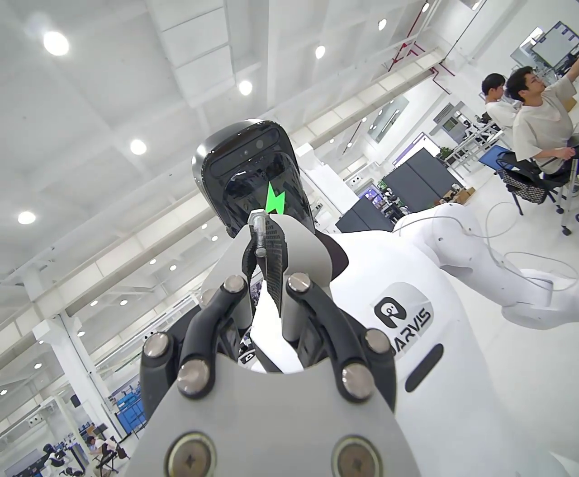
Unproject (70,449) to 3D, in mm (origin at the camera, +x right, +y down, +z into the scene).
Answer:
(-3817, 4110, 3457)

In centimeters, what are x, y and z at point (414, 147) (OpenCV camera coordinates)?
(333.8, -197.6, 511.9)

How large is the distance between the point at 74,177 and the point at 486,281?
4.181 m

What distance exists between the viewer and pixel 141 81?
2.524 metres

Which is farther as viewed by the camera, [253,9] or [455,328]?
[253,9]

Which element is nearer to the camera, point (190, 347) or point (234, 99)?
point (190, 347)

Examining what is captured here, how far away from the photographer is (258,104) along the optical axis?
3.763 meters

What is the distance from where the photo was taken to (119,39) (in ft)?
6.818

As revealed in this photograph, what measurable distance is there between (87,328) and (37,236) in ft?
9.382

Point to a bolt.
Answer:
(258, 232)

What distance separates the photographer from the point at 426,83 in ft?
15.760

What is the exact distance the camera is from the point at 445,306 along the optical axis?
24.6cm

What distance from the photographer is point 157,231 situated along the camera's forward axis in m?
4.128

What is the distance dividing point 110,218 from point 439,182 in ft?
17.771

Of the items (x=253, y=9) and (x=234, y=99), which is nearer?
(x=253, y=9)

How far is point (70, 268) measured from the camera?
4078 mm

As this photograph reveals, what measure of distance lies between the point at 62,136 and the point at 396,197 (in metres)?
4.923

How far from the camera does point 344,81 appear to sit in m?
4.339
